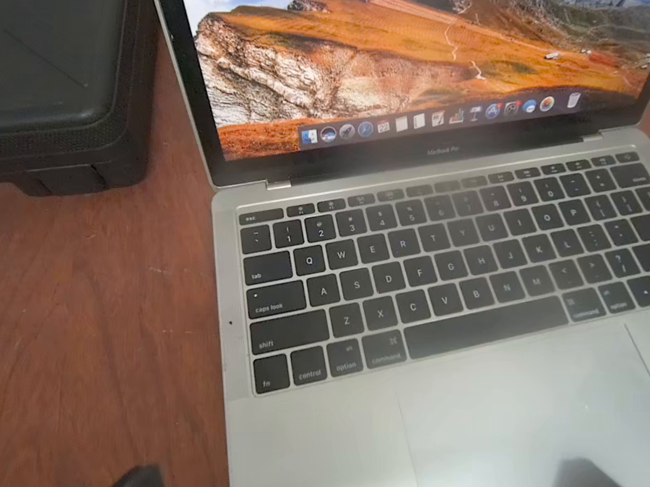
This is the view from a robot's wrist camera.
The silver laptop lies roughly 6.5 inches from the fingertips.
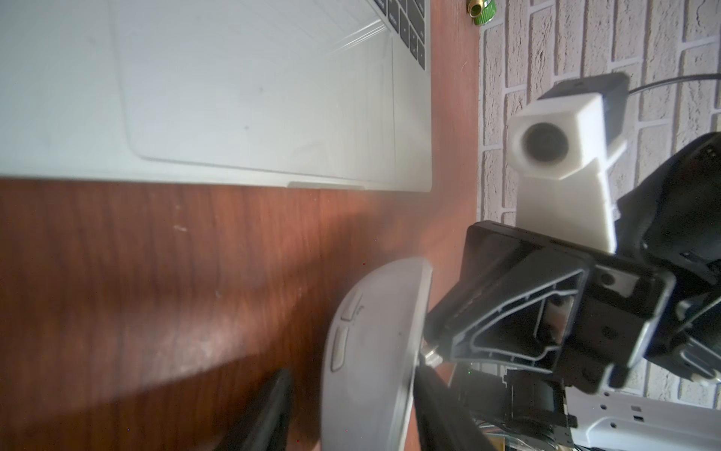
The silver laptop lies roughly 3.9 inches from the fingertips.
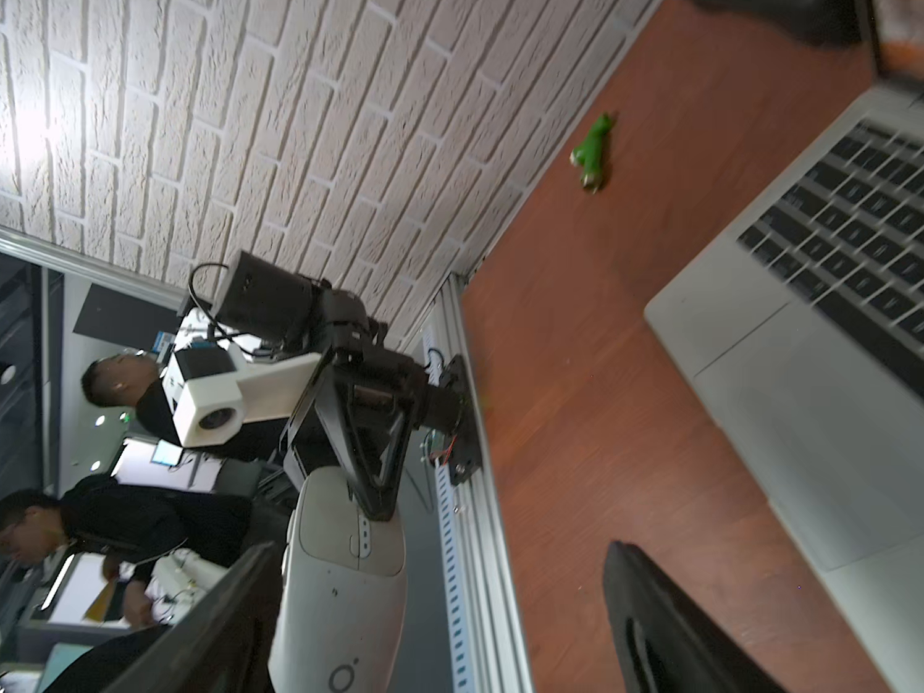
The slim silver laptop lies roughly 11.7 inches from the fingertips.
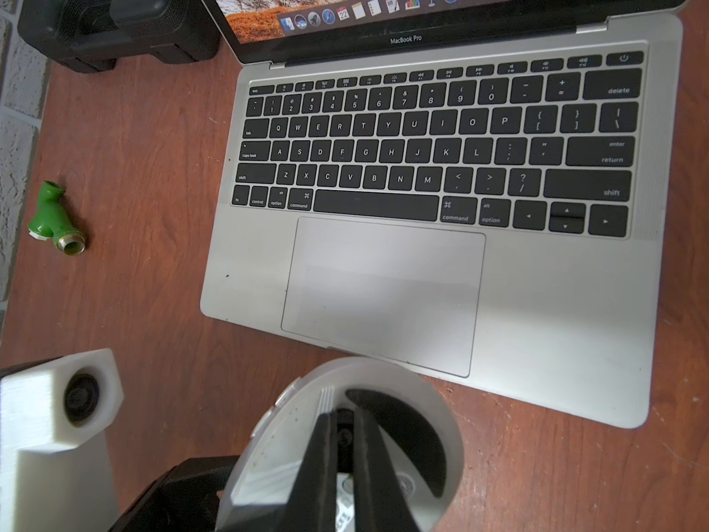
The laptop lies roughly 5.7 inches from the fingertips.
